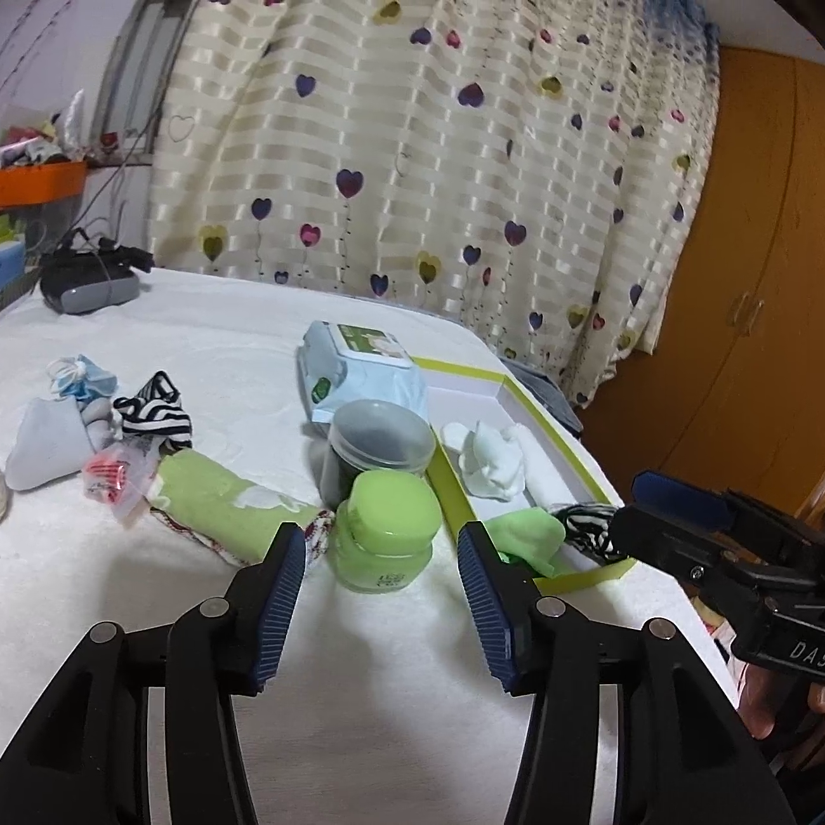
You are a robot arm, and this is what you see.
In standard image coordinates, is the x value of the green cloth at [201, 494] greater than half the image width?
no
Suppose a toy car drives from the green cloth at [201, 494] straight to the photo's right side. Does it have to cross the middle of the photo?
yes
